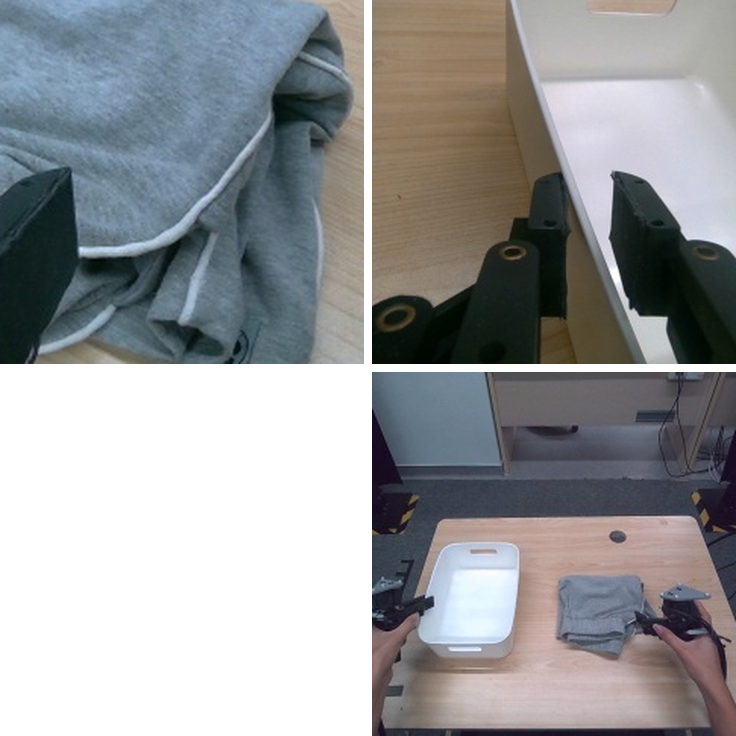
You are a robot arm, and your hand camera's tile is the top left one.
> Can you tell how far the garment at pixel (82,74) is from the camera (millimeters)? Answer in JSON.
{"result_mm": 157}
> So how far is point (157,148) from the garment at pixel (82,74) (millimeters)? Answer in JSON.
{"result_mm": 43}
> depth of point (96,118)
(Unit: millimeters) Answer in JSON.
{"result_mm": 142}
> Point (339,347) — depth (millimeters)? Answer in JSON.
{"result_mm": 148}
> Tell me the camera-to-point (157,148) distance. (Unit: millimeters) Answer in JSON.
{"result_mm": 140}
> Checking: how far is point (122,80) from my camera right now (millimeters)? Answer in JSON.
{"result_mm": 148}
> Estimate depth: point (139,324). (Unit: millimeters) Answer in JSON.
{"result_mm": 143}
